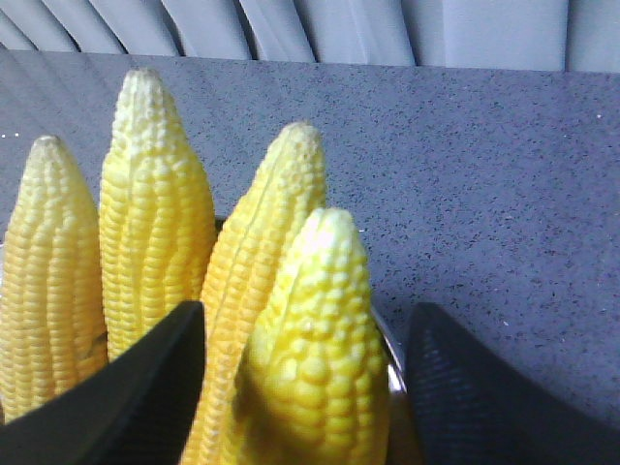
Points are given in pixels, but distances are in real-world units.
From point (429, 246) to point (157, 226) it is 8.6 inches.
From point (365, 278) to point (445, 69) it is 15.6 inches.
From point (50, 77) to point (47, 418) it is 32.9 inches.
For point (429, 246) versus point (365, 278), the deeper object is point (429, 246).
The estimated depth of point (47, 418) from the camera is 2.7 inches.
